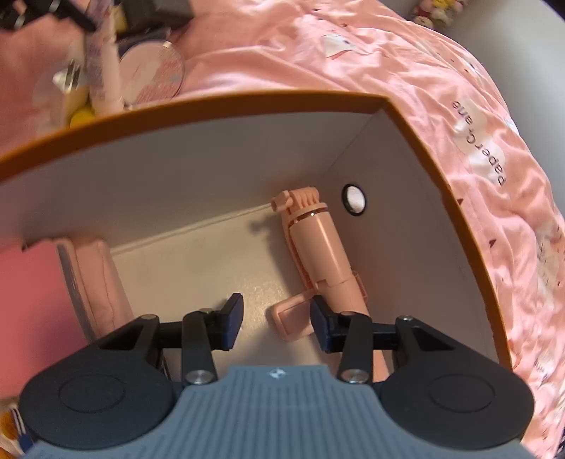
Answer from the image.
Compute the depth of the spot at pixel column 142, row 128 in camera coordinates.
About 3.2 in
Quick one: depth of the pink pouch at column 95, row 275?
About 4.6 in
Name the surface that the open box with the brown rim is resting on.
A pink patterned cloth
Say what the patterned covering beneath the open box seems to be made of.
Soft fabric
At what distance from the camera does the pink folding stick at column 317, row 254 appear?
About 6.0 in
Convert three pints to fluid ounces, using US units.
Three US pints equal 48 US fluid ounces.
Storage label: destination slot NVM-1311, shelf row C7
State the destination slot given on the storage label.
NVM-1311
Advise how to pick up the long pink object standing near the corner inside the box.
Grip it gently around its long body and lift it straight up so it clears the box wall.
